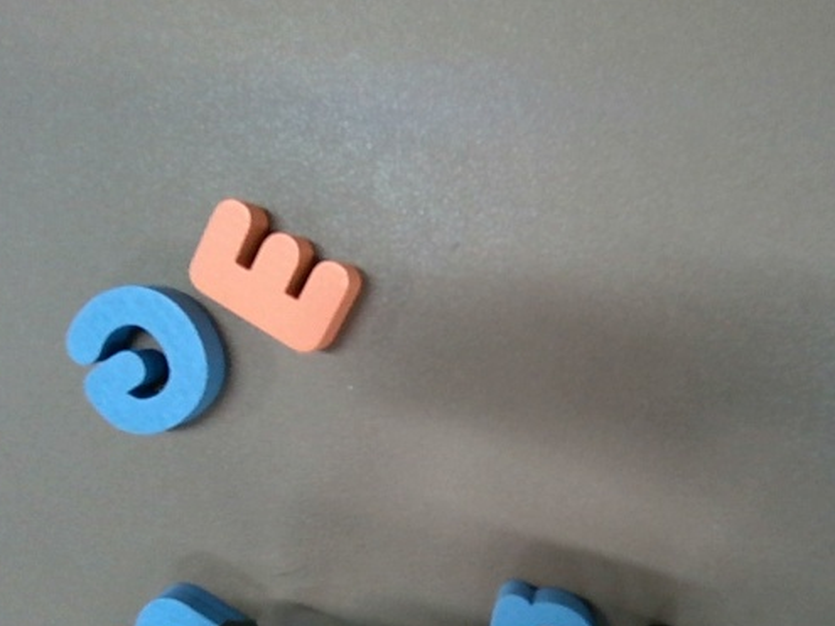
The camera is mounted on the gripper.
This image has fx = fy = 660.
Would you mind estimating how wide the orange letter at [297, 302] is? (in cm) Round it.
2 cm or so.
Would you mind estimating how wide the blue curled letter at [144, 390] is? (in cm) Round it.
3 cm or so.
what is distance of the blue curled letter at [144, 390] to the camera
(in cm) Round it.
15 cm from the camera.
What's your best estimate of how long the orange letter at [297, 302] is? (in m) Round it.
Around 0.03 m, longest side.
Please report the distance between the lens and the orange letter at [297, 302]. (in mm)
Roughly 132 mm from the viewpoint.
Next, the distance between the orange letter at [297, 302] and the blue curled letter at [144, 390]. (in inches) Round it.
That's roughly 2 in.
